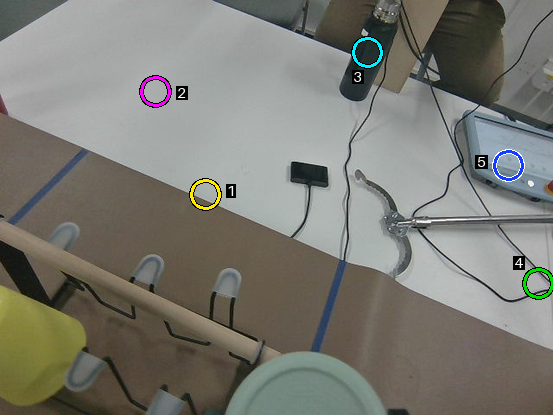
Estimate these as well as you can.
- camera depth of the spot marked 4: 739 millimeters
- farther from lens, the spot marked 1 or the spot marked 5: The spot marked 5
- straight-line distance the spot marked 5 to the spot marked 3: 395 millimeters
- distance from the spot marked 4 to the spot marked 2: 832 millimeters
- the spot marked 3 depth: 857 millimeters
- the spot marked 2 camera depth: 830 millimeters
